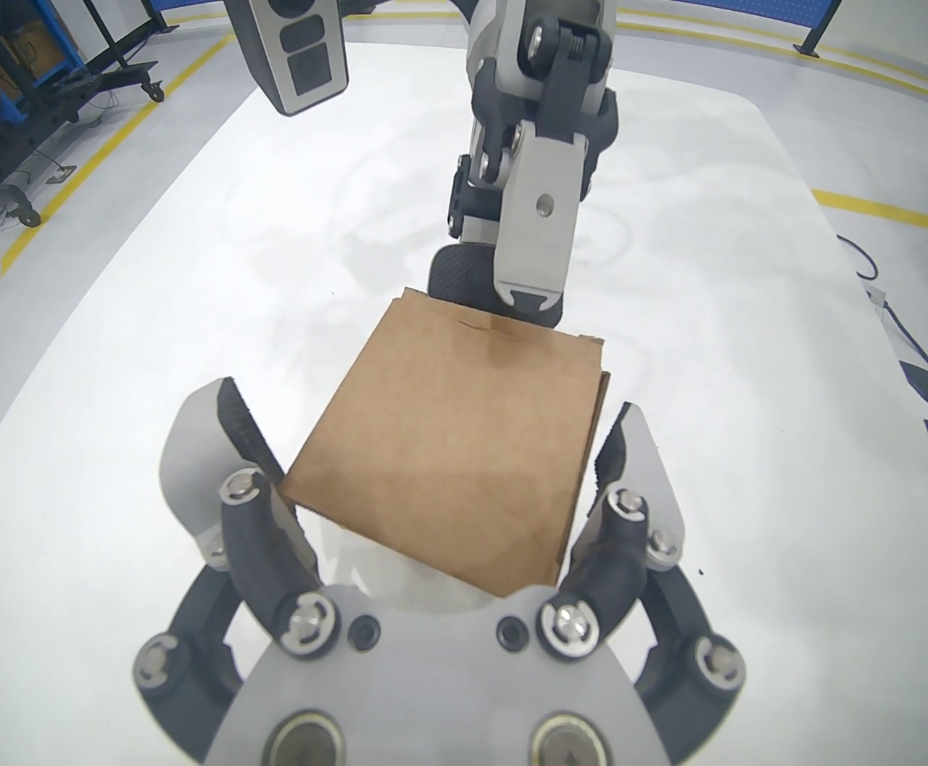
How about the small brown cardboard carton, does it exceed 3.3 cm across? Answer: Yep
